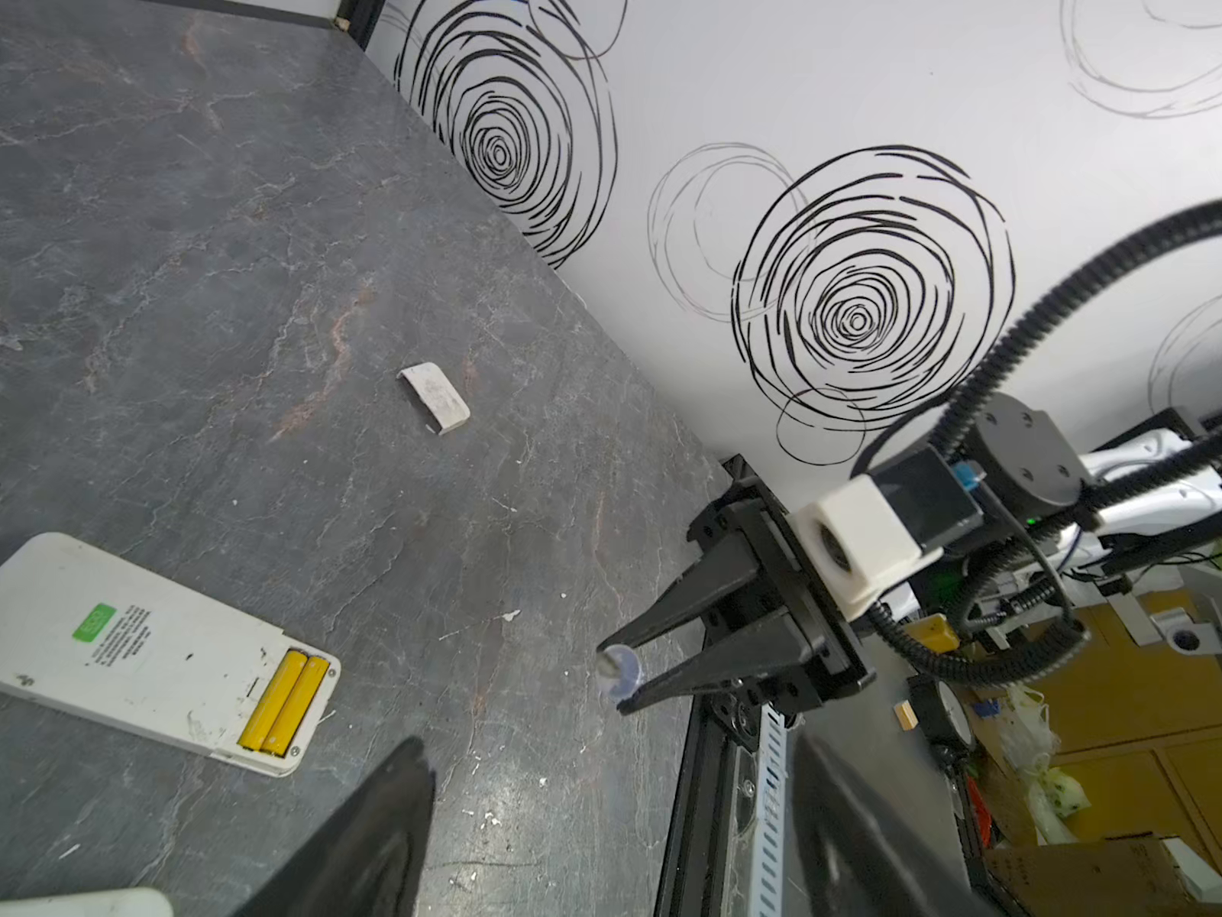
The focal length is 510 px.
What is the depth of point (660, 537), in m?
0.548
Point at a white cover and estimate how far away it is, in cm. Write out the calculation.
Position in the image: (434, 398)
Edge pixels: (415, 364), (457, 427)
Size in pixels = √((457 − 415)² + (427 − 364)²) = 76 px
Physical size ≈ 5.8 cm
Distance from the camera = focal length × physical size / size in pixels = 510 × 5.8 / 76 = 38.9 cm
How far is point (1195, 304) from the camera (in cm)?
54.3
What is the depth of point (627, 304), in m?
0.720
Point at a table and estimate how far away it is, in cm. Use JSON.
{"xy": [125, 277], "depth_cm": 30.2}
